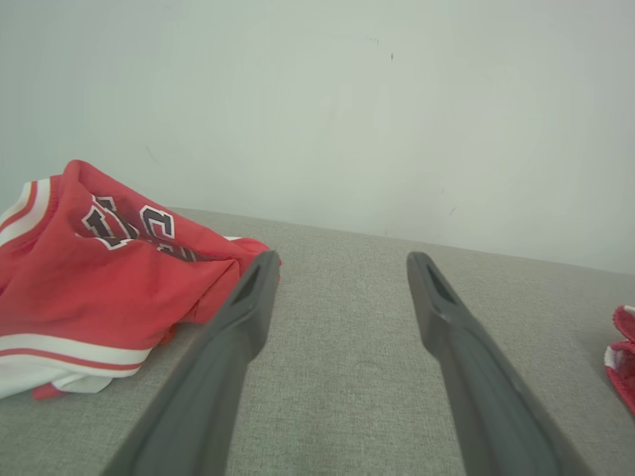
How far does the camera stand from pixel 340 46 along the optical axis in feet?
1.699

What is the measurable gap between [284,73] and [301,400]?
0.502 meters

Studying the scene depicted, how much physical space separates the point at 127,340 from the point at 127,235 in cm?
7.2

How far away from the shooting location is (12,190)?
2.102 ft

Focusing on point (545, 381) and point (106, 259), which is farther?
point (545, 381)

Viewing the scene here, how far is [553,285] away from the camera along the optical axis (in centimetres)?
39.4

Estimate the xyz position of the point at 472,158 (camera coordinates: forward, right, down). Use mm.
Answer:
(581, 284, -146)

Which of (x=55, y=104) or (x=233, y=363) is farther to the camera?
(x=55, y=104)

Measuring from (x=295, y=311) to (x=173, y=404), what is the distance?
22.5cm

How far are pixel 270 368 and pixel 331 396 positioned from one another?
0.158 feet

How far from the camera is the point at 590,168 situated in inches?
22.73

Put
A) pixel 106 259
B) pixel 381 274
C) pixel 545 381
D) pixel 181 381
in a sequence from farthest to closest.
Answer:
pixel 381 274 → pixel 545 381 → pixel 106 259 → pixel 181 381

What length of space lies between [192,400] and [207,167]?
0.595 m

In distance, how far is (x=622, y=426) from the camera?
0.217 meters

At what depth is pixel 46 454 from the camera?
0.555ft

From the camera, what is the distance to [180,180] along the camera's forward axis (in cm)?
61.9

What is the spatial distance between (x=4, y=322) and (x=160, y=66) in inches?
19.45

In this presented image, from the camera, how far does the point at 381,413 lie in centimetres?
20.9

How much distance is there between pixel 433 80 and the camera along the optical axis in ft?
1.746

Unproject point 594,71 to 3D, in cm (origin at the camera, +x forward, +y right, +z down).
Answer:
(51.4, 46.8, -28.2)

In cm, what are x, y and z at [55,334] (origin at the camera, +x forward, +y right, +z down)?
(18.5, -15.3, 5.6)

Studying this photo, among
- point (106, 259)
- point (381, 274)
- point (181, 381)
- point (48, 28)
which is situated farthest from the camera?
point (48, 28)

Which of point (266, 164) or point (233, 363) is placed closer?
point (233, 363)
